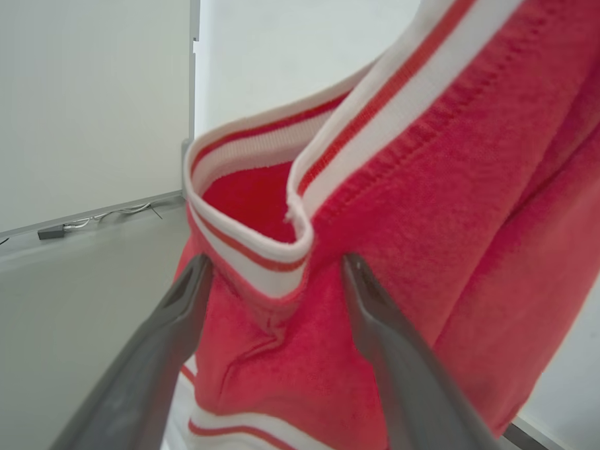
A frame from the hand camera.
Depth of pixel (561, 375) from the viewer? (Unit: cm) I'd estimate 49.1 cm.
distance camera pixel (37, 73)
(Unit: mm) I'd say 648 mm.
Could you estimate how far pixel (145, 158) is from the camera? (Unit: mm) Roughly 884 mm from the viewpoint.
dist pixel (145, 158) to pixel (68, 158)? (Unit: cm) Around 18.5 cm, point to point.
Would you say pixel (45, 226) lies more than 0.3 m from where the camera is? Yes.
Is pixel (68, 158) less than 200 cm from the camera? Yes.
